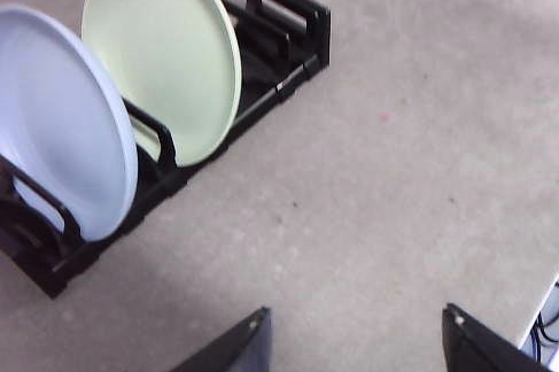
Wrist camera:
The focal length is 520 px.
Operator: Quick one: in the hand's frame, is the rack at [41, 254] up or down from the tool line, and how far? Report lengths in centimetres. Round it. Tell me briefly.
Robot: You'd move 12 cm down.
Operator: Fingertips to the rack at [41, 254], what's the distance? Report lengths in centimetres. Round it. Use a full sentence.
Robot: The gap between the jaw tips and the rack at [41, 254] is about 43 cm.
